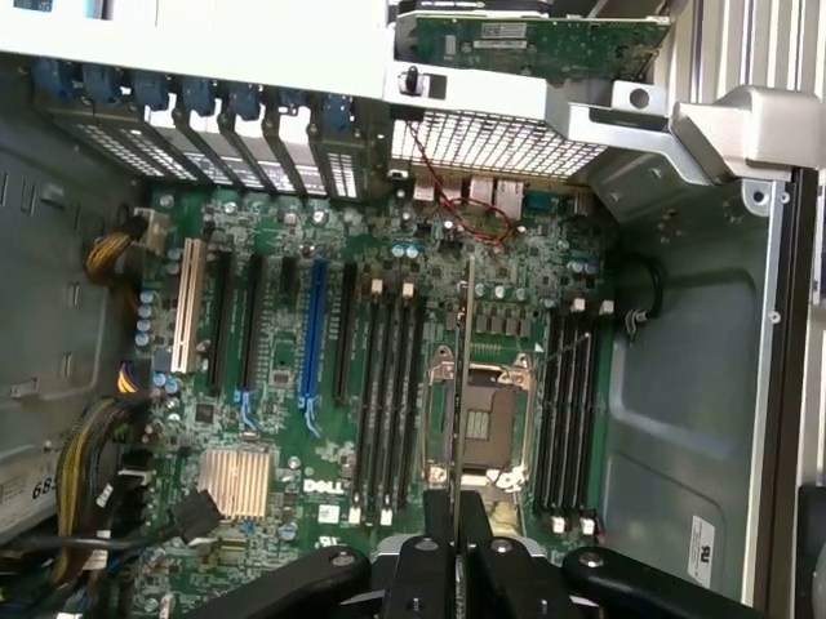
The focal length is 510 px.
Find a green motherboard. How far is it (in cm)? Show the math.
Position in the image: (307, 412)
Edges: (370, 552), (375, 203)
Span in pixels = sqrt((375 - 370)^2 + (552 - 203)^2) = 349 px
Real span ≈ 23.9 cm
Distance = focal length * real span / span in pixels = 510 * 23.9 / 349 = 34.9 cm
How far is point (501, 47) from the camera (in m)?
0.311
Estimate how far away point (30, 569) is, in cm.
26.6
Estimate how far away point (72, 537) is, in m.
0.251
